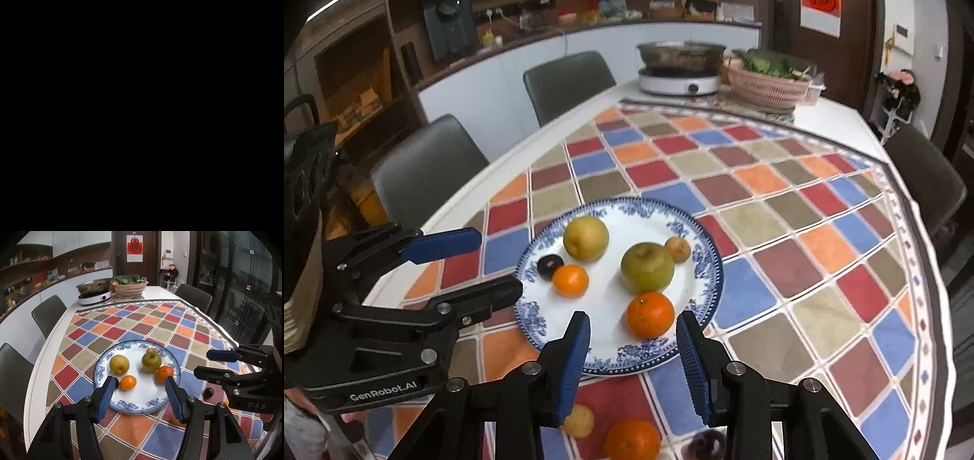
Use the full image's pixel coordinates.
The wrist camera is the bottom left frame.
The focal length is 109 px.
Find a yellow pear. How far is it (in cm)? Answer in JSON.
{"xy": [119, 364], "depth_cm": 23.9}
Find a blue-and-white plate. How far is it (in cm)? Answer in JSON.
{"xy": [123, 404], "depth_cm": 20.1}
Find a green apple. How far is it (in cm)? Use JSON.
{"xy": [151, 362], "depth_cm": 24.3}
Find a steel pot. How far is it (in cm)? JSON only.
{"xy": [94, 290], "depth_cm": 57.5}
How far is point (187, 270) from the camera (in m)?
1.366
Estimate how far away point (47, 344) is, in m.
0.352
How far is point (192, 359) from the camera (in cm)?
30.0
